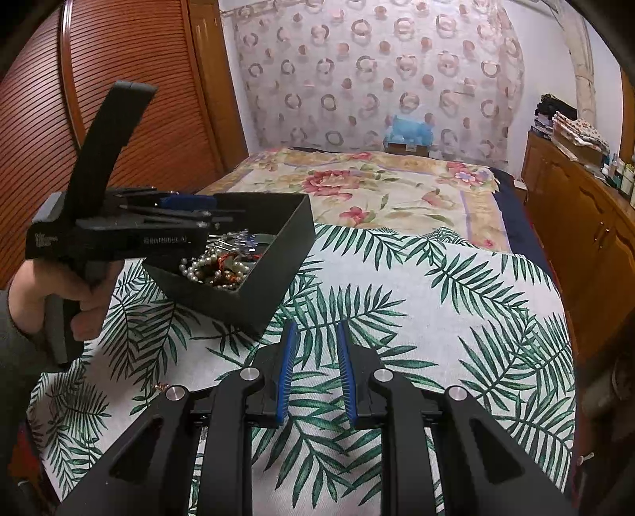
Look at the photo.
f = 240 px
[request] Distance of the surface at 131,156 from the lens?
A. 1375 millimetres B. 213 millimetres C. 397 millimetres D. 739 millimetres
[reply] D
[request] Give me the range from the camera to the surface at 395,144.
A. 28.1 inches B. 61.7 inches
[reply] B
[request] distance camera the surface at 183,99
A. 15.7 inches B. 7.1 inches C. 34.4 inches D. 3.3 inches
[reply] C
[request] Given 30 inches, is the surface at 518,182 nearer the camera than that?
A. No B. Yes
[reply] A
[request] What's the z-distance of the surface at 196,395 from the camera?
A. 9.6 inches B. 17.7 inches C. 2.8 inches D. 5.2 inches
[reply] C
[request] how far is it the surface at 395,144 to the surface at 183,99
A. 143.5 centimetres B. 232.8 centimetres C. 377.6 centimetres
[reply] A
